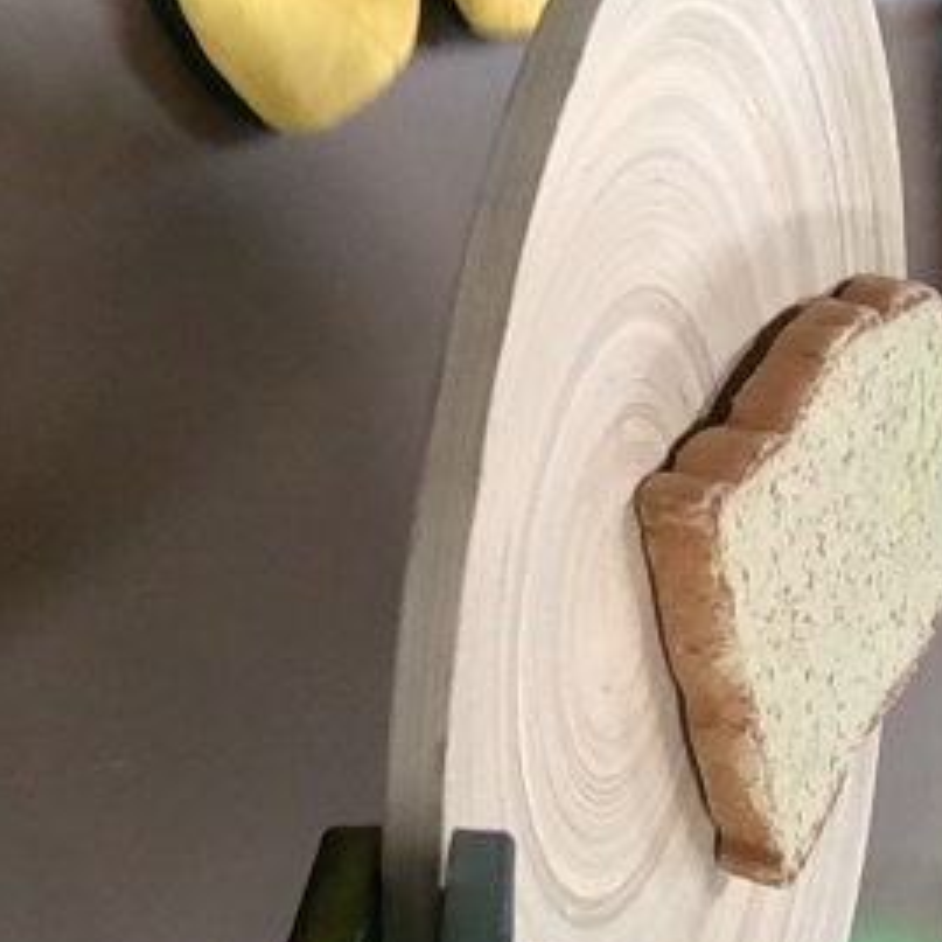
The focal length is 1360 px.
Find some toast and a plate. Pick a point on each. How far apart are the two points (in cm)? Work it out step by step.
Toast: at (835, 558), depth ~ 29.1 cm
Plate: at (663, 292), depth ~ 24.2 cm
Gap across the image ~ 6.7 cm
Depth gap = 29.1 - 24.2 = 4.9 cm
Total distance = sqrt(gap across the image**2 + depth gap**2) = sqrt(6.7**2 + 4.9**2) = 8.3 cm
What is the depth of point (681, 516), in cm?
25.0
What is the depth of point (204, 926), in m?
0.34
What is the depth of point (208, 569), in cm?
33.6
